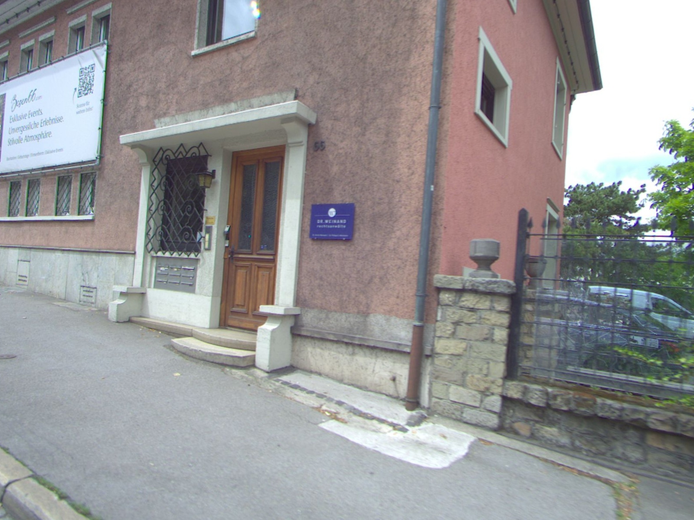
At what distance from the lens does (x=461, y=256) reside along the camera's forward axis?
483 cm

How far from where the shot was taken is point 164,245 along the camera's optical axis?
6.85 metres

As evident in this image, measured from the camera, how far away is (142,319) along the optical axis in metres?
6.84

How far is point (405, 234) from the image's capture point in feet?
15.2

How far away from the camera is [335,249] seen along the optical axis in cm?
505

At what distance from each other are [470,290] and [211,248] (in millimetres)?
3703

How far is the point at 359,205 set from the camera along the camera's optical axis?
4.93 m

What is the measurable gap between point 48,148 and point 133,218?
3.24 meters

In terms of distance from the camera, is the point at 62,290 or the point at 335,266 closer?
the point at 335,266

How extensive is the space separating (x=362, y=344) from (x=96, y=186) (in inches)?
241

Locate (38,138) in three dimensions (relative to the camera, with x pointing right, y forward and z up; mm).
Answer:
(-6396, 8839, 2434)

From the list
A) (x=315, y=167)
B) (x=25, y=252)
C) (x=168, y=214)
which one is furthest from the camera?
(x=25, y=252)

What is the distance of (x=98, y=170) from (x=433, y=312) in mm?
6719

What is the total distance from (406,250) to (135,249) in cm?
483

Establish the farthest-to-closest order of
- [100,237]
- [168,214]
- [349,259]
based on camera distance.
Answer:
[100,237] > [168,214] > [349,259]

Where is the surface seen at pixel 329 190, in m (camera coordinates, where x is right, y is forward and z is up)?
(-0.21, 5.14, 0.79)

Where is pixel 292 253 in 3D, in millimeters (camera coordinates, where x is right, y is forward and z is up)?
(-672, 5300, 74)

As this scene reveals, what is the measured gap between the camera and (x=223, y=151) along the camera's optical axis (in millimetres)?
6162

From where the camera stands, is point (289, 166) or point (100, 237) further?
point (100, 237)

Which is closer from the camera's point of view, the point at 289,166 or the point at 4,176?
the point at 289,166

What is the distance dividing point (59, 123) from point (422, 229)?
795cm

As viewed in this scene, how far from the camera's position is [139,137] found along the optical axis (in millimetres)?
6473

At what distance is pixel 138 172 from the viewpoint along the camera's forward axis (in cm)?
715
